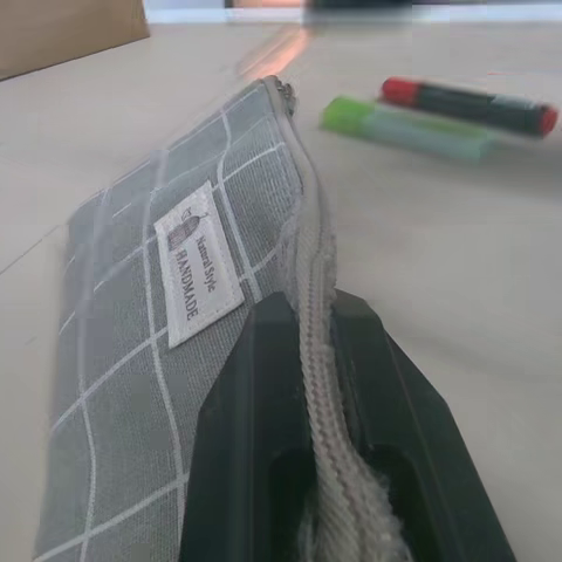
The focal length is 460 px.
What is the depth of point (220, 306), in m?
0.113
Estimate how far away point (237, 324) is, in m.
0.106
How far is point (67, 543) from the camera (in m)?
0.114
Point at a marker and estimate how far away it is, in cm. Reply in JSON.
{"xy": [467, 103], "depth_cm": 31.2}
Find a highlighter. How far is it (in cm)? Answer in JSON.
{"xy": [403, 128], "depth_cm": 29.3}
